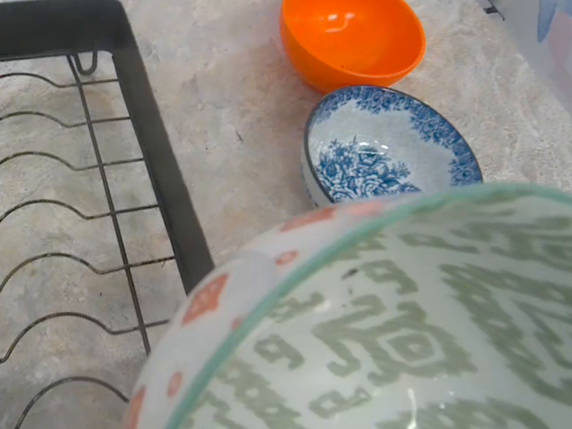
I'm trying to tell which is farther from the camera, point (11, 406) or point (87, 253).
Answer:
My answer is point (87, 253).
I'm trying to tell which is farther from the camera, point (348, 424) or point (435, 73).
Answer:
My answer is point (435, 73).
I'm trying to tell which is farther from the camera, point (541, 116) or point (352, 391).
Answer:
My answer is point (541, 116).
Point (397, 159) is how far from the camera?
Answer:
42.2 cm.
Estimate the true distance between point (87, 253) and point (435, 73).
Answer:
It's about 36.0 cm.
